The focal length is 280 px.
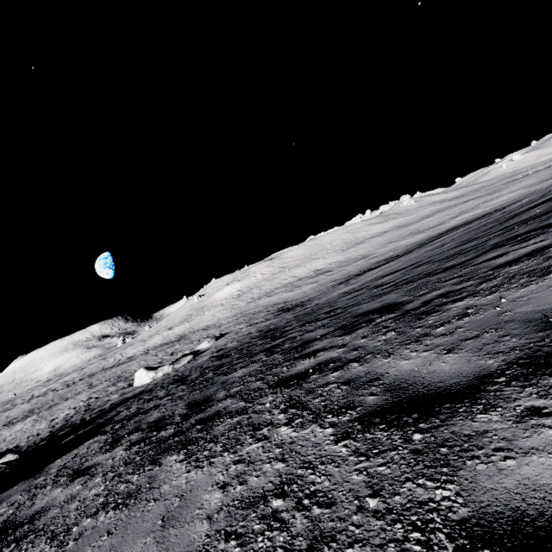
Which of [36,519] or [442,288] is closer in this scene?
[36,519]

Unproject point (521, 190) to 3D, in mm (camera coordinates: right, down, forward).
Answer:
(35674, -12476, 40125)

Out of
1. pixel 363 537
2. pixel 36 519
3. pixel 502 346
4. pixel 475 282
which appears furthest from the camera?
pixel 475 282

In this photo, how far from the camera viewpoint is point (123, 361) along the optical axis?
50.7m

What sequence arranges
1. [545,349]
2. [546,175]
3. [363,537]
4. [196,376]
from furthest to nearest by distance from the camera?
[546,175] > [196,376] > [545,349] > [363,537]

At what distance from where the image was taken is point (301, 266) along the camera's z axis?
63.3m

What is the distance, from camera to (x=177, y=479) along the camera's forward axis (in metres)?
2.62

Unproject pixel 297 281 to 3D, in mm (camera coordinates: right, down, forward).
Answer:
(3917, 1039, 51156)

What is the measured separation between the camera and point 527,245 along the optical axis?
5180 mm

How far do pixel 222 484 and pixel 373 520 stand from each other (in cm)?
133

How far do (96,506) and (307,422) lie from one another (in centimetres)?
242

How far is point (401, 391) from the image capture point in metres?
2.29

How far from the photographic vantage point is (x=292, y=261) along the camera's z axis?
7256 cm

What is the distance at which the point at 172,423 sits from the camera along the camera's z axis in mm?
4785

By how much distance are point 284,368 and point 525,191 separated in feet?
157

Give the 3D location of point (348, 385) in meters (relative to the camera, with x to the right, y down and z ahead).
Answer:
(0.75, 1.14, 2.87)

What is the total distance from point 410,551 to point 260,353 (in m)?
6.97

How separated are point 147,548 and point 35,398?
74.7 metres

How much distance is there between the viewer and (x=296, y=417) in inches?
107

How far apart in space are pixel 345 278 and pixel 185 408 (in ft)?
89.3

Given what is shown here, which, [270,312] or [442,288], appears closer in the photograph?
[442,288]

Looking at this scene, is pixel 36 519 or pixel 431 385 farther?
pixel 36 519

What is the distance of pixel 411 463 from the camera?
1528 mm
